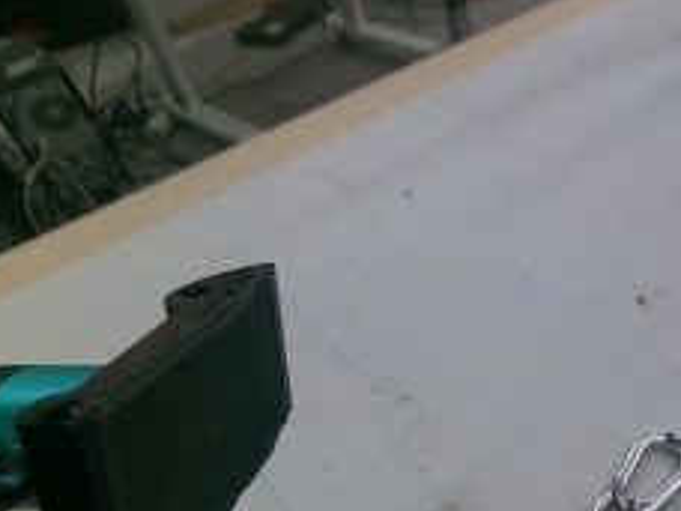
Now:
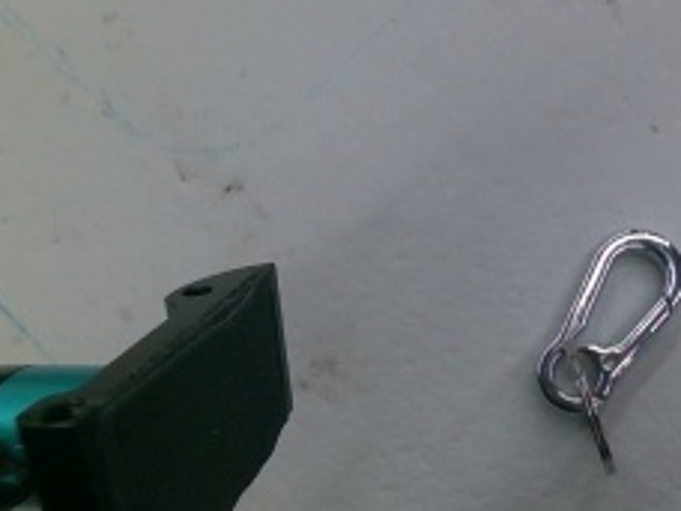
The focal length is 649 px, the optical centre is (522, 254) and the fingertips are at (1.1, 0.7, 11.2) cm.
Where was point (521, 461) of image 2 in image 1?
out of view
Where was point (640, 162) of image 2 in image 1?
[663, 393]
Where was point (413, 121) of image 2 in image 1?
[520, 365]
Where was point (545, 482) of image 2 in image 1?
out of view
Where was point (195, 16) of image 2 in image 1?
[396, 306]
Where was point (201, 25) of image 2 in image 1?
[399, 311]
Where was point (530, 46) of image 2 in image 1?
[595, 328]
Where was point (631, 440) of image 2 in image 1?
out of view
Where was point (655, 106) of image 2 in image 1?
[674, 363]
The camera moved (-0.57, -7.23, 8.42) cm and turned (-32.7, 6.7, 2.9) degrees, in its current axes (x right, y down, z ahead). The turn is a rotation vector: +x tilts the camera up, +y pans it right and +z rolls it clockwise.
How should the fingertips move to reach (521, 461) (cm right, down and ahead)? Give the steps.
Same point in image 1: out of view, so can't triangulate
Depth ≈ 14.9 cm
Right of the camera = (x - centre x) * depth / focal length = (521 - 522) * 14.9 / 649 = 0.0 cm
Down from the camera = (y - centre y) * depth / focal length = (461 - 254) * 14.9 / 649 = 4.8 cm
Offset = (right, down, depth) - fingertips = (0.0, 4.8, 14.9) - (1.1, 0.7, 11.2) = (-1.1, 4.1, 3.7) cm
If I closed now, would that point be between the fingertips? no
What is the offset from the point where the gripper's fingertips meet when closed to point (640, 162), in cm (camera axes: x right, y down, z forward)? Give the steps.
Same point in image 1: (663, 393)
Lens distortion: small
Without the rotation = (663, 393) rotated by (32.7, -6.7, -2.9) degrees = (585, 5)
Disparity in y = 5 - 162 = -157 px
Pixels from centre = 5 - 254 = -249 px
Depth = (focal length * move down - pixels from centre * move ahead) / disparity = (649 * (-7.23) - (-249) * 8.42) / (-157) = (-4692.27 - (-2096.58)) / (-157) = -2595.69 / (-157) = 16.5 cm
Right of the camera = (x - centre x) * depth / focal length = (640 - 522) * 16.5 / 649 = 3.0 cm
Down from the camera = (y - centre y) * depth / focal length = (162 - 254) * 16.5 / 649 = -2.3 cm
Offset = (right, down, depth) - fingertips = (3.0, -2.3, 16.5) - (1.1, 0.7, 11.2) = (1.9, -3.0, 5.3) cm
If I closed now, would that point be between the fingertips? no
